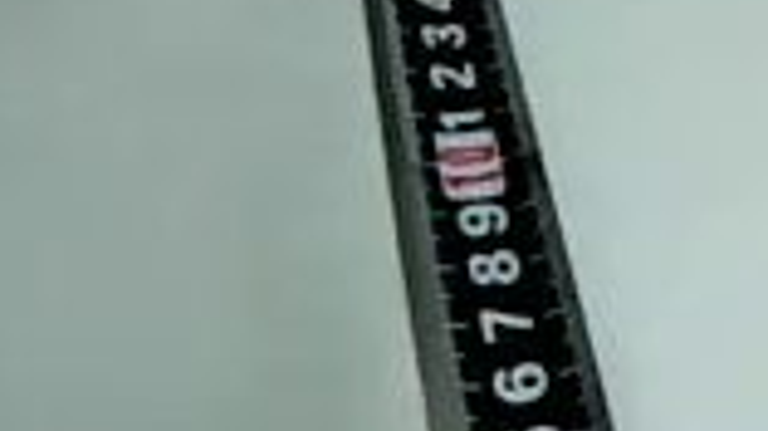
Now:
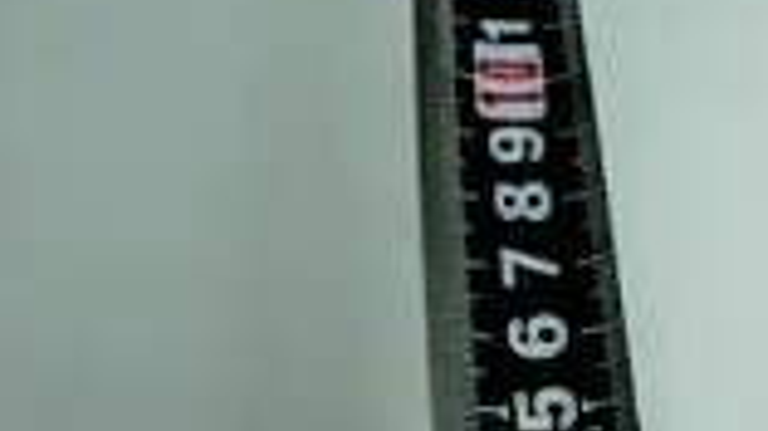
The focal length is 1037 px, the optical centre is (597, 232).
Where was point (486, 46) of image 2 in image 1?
[446, 136]
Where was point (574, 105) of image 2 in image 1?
[530, 178]
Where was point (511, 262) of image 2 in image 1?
[489, 321]
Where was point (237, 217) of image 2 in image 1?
[236, 316]
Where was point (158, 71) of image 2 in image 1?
[150, 193]
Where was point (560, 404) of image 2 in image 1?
out of view
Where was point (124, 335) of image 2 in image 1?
out of view
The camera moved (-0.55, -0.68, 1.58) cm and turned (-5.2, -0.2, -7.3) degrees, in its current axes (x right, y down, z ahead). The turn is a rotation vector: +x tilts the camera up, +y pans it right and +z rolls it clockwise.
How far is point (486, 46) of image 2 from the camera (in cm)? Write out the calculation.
Same point in image 1: (446, 136)
Lens distortion: small
Corrected for the turn = (446, 136) rotated by (5.2, 0.2, 7.3) degrees = (467, 22)
Parallax in y = 22 - 46 = -24 px
Pixels from centre = 22 - 232 = -210 px
Depth = (focal length * move down - pixels from centre * move ahead) / parallax = (1037 * (-0.68) - (-210) * 1.58) / (-24) = (-705.16 - (-331.8)) / (-24) = -373.36 / (-24) = 15.6 cm
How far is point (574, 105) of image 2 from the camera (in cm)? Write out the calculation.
Same point in image 1: (530, 178)
Lens distortion: small
Corrected for the turn = (530, 178) rotated by (5.2, 0.2, 7.3) degrees = (547, 75)
Parallax in y = 75 - 105 = -30 px
Pixels from centre = 75 - 232 = -157 px
Depth = (focal length * move down - pixels from centre * move ahead) / parallax = (1037 * (-0.68) - (-157) * 1.58) / (-30) = (-705.16 - (-248.06)) / (-30) = -457.1 / (-30) = 15.2 cm
